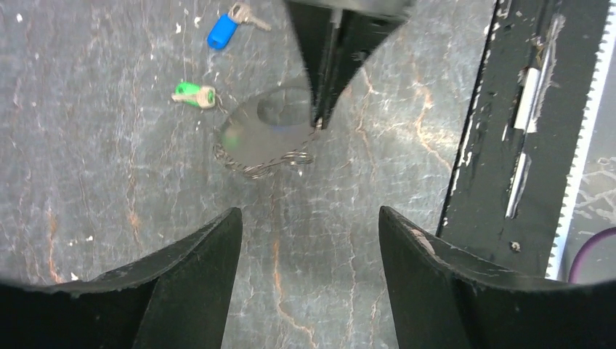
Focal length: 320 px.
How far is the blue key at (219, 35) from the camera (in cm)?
37.8
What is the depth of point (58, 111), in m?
0.373
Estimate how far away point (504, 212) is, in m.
0.333
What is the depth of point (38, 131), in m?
0.373
